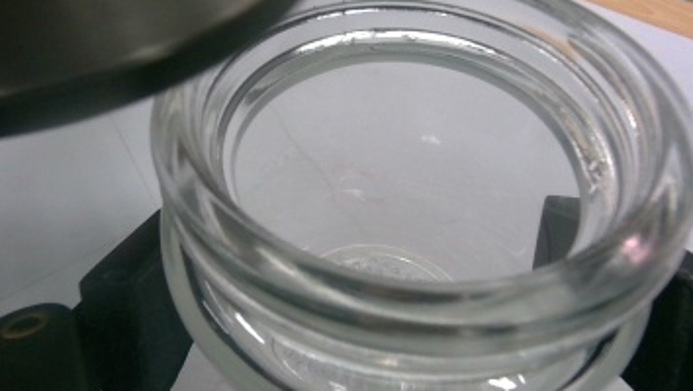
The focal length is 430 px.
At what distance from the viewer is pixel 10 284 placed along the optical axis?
234 millimetres

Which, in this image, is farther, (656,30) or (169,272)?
(656,30)

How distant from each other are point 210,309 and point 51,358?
0.93 inches

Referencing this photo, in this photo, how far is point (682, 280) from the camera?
0.068m

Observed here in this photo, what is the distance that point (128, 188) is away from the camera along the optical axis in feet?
0.897

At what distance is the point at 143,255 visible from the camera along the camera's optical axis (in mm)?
71

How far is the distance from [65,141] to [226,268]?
1.016ft

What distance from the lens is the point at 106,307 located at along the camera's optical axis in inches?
2.54

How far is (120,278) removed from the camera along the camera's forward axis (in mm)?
65

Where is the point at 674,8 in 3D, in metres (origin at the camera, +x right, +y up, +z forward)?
(0.299, 0.170, 0.386)

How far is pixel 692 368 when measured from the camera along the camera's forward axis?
6.9cm

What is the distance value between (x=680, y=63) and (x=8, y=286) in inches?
18.16

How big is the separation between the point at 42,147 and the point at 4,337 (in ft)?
1.017

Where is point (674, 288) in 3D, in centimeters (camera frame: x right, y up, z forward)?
(5.3, -1.5, 6.9)

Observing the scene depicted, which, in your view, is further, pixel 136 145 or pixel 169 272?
pixel 136 145

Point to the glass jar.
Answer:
(429, 223)

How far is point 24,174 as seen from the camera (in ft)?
0.955

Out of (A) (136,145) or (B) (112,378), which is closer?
(B) (112,378)
